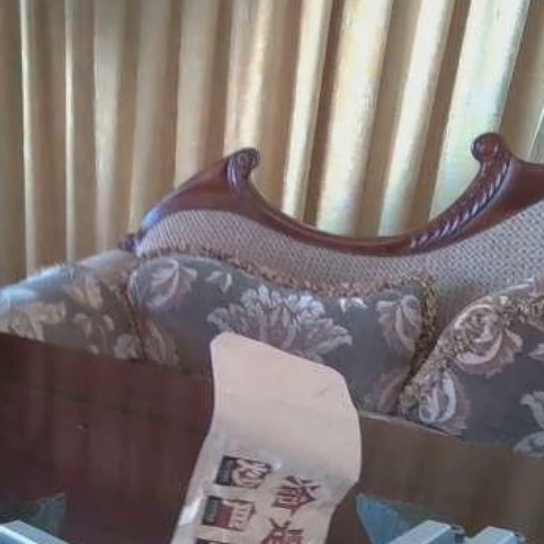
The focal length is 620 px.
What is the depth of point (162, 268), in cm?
143.5
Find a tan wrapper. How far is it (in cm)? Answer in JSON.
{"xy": [278, 463], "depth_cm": 23.2}
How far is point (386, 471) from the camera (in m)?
0.353
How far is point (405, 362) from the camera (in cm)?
130.5
